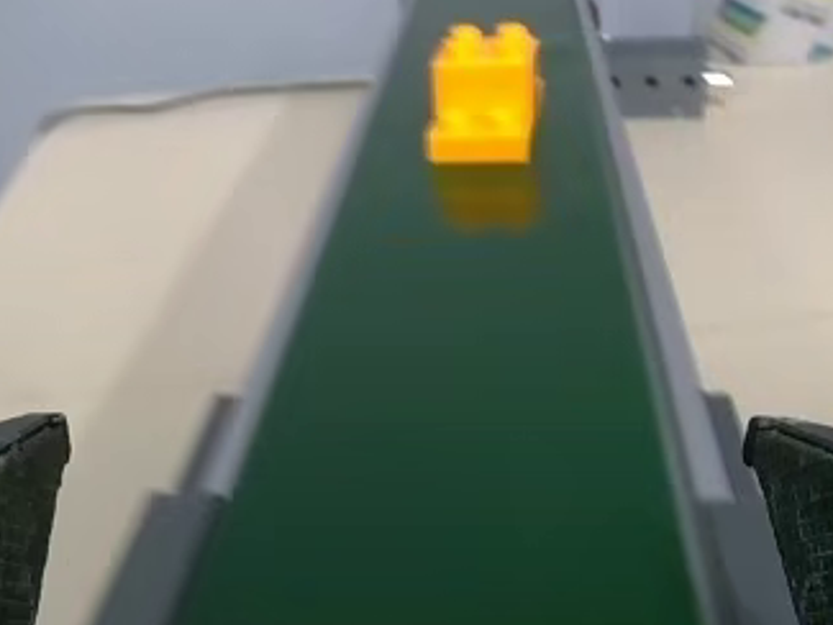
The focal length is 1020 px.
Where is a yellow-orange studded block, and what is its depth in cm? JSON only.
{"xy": [483, 78], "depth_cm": 31.1}
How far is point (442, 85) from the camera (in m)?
0.314
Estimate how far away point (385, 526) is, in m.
0.167
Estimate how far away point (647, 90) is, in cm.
54.3
